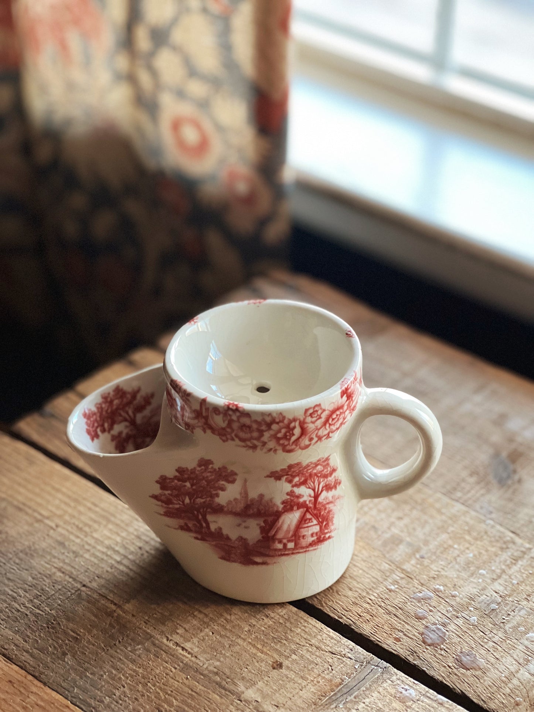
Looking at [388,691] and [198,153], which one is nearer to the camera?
[388,691]

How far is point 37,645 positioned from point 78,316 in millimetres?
853

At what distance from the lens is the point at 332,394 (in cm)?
42

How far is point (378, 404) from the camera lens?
448mm

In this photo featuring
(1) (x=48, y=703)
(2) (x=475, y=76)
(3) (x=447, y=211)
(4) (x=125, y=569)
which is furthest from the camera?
(2) (x=475, y=76)

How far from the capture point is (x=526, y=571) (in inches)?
20.3

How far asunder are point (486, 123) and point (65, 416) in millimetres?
698

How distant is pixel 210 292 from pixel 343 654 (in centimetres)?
67

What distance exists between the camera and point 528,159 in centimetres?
98

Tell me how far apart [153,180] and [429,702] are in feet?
2.54

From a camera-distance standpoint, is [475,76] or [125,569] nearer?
[125,569]

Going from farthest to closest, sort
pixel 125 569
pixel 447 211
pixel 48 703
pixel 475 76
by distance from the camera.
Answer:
1. pixel 475 76
2. pixel 447 211
3. pixel 125 569
4. pixel 48 703

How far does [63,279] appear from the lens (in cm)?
125

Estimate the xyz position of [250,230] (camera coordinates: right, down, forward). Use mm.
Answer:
(-20, -156, 972)

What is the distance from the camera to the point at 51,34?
1007 millimetres

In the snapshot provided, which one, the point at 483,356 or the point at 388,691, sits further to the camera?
the point at 483,356

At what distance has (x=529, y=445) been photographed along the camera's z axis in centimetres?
62

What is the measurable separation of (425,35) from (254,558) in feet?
2.93

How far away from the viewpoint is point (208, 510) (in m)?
0.45

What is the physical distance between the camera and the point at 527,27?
1034 millimetres

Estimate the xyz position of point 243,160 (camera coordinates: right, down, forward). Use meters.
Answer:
(-0.03, -0.23, 0.92)

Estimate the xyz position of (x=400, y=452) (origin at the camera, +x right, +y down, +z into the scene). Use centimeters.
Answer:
(10, 7, 61)

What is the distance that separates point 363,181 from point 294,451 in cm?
60
